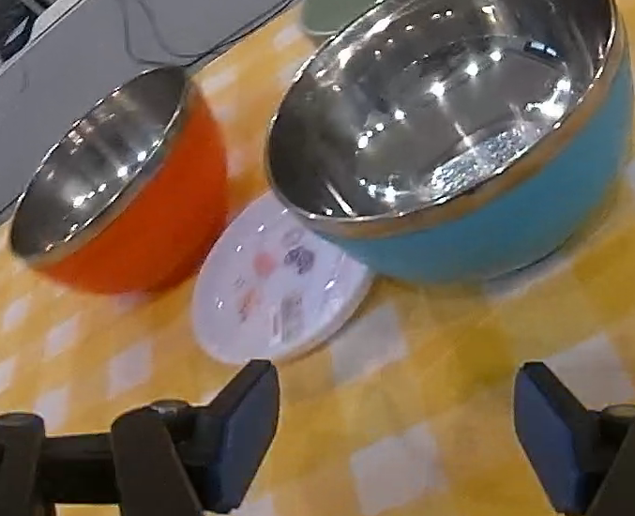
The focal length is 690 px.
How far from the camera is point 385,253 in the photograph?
199 mm

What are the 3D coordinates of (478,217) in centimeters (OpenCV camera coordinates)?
(4.2, -1.0, 17.9)

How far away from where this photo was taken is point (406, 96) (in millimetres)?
251

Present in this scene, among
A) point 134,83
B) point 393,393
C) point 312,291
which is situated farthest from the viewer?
point 134,83

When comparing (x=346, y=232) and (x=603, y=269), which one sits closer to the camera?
(x=346, y=232)

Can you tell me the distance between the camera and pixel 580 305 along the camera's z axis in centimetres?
21.2

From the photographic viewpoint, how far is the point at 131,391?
1.061 ft

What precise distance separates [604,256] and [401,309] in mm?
77

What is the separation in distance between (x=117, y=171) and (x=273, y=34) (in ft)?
0.568

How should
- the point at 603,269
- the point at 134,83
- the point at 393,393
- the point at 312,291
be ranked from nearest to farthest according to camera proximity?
the point at 603,269
the point at 393,393
the point at 312,291
the point at 134,83

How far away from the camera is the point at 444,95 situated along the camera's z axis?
0.805ft

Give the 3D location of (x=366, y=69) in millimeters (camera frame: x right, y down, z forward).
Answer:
(17, -70, 254)

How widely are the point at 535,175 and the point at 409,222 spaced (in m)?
0.035

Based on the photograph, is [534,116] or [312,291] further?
[312,291]

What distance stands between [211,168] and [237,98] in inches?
5.22

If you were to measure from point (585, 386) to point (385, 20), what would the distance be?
0.150m

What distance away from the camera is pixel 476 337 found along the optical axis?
230 millimetres

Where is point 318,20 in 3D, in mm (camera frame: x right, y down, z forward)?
(-1, -121, 345)

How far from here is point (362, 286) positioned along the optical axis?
26.5 centimetres

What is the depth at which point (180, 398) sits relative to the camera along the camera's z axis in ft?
0.984

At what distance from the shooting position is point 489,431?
0.674 feet

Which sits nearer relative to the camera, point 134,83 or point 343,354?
point 343,354

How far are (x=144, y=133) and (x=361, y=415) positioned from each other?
20.5 centimetres
